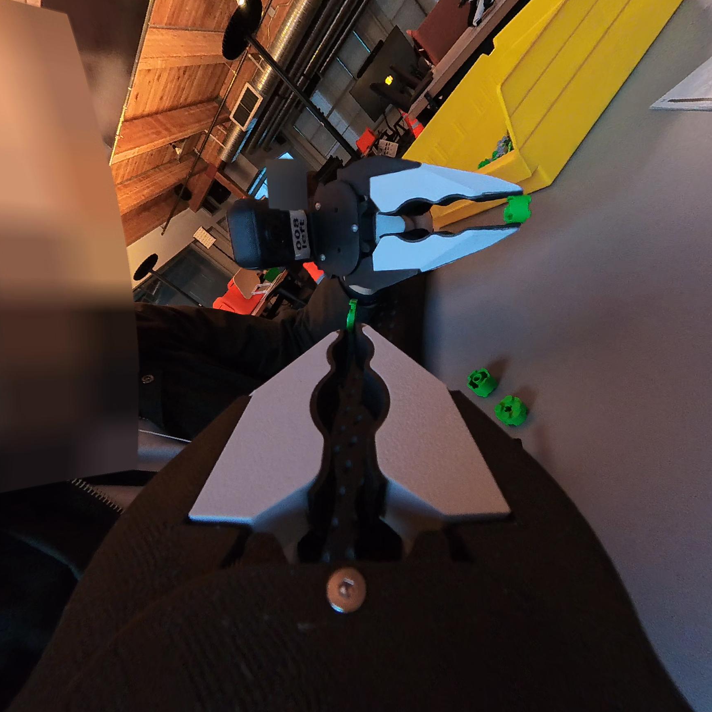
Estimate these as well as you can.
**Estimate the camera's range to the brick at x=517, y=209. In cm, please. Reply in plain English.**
Around 19 cm.

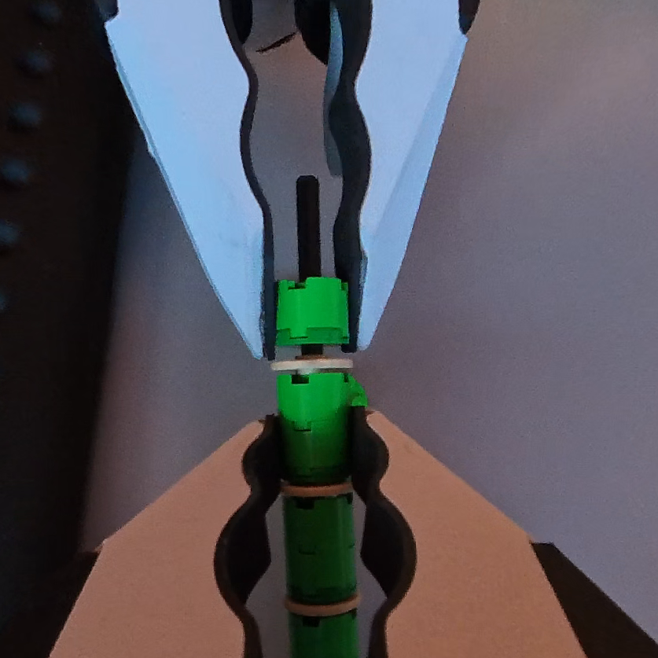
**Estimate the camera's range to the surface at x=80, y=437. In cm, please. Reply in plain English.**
Around 17 cm.

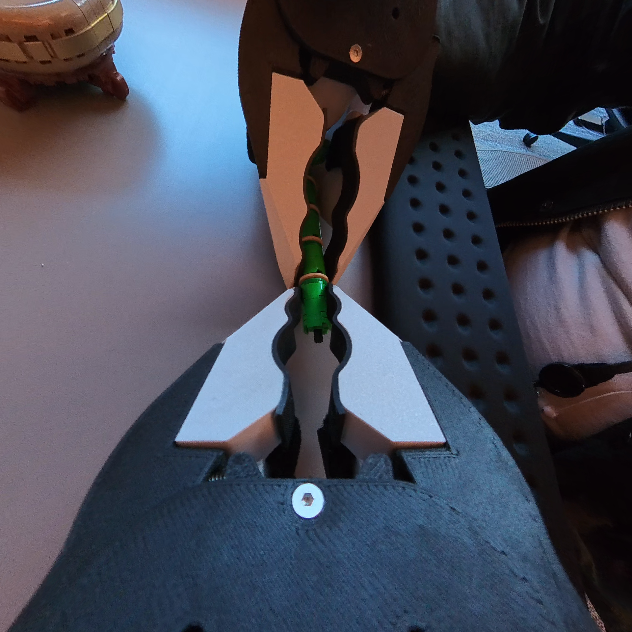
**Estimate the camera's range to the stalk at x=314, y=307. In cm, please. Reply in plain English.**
Around 14 cm.

